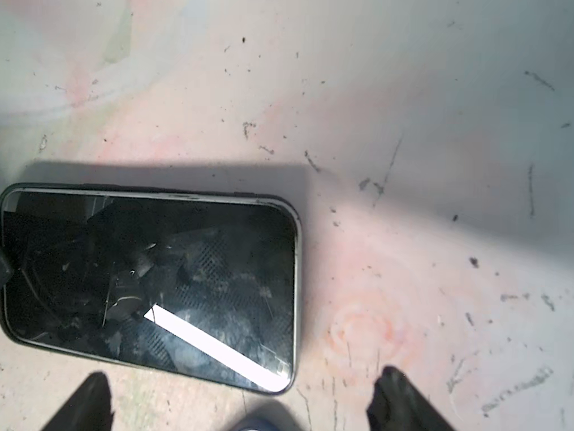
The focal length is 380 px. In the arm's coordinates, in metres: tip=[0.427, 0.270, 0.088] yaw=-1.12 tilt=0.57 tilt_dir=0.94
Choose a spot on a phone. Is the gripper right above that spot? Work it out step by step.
Phone: at (155, 279)
Where the gripper would land: (279, 309)
Offset right in the picture ≈ -0.055 m
Offset up in the picture ≈ 0.009 m
Picture right, in the arm's axes = (cos(yaw), sin(yaw)) = (cos(-1.12), sin(-1.12)) = (0.436, -0.900)
Picture up, in the arm's axes = (-sin(yaw), cos(yaw)) = (0.900, 0.436)
Move = offset right × picture right + offset up × picture up = -0.055 × (0.436, -0.900) + 0.009 × (0.900, 0.436) = (-0.016, 0.053) m
New position = tip + move = (0.427, 0.270) + (-0.016, 0.053) = (0.411, 0.323) m
Length of the move = √((-0.016)² + 0.053²) = 0.055 m
Lined up (within 0.02 m)? 0.055 ≥ 0.02, so no
